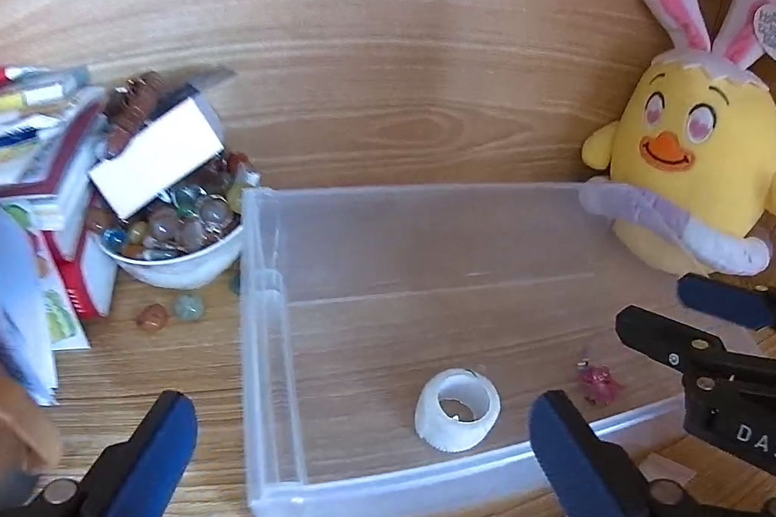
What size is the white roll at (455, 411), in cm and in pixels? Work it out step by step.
Real size ≈ 4.2 cm
Edge pixels: (437, 449), (475, 373)
Size in the image = sqrt((475 - 437)^2 + (449 - 373)^2) = 85 px
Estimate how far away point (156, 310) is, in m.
0.264
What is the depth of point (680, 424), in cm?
19.8
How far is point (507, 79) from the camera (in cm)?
31.9
